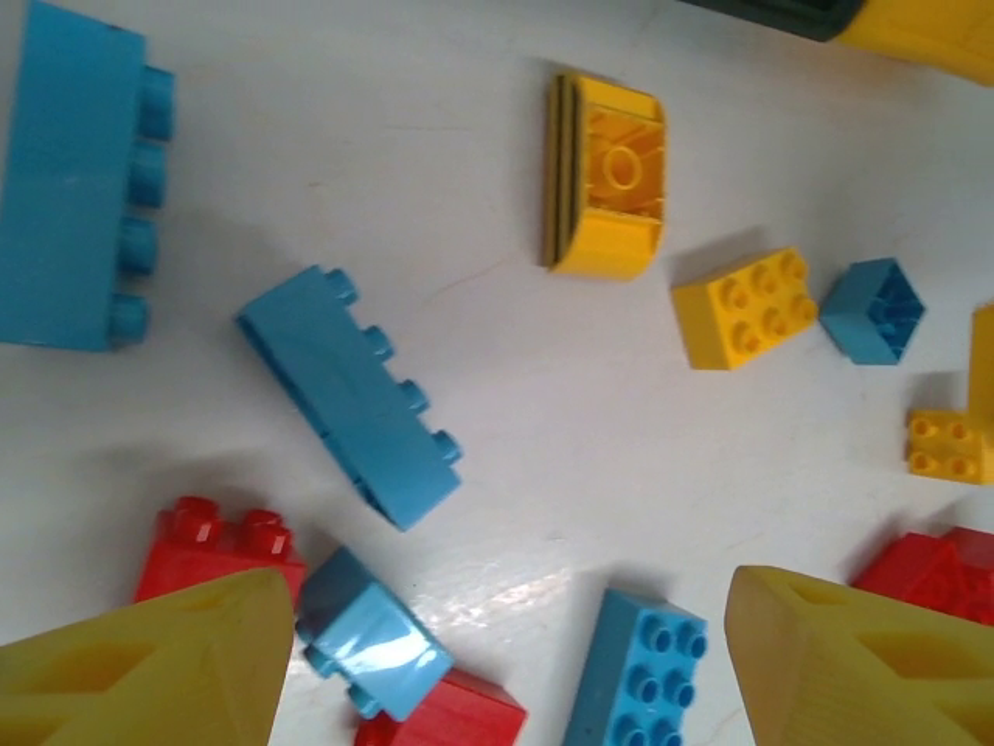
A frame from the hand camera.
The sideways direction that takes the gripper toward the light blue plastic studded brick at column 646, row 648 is right.
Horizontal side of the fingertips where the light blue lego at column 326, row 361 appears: left
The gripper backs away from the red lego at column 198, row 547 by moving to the right.
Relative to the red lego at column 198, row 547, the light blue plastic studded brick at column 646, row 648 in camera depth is farther.
